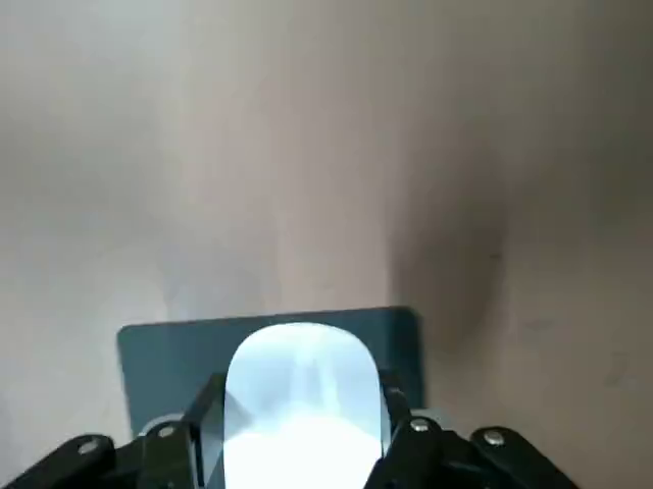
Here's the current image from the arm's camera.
### Tell me how far it is between the surface at (429, 301) and the surface at (109, 40).
0.266m

### How much distance separates the camera from the surface at (212, 95)?
0.250m

### I'd like the distance from the camera to the surface at (119, 372).
0.275m

### What's the distance from my viewpoint to the surface at (141, 281)?
0.268m

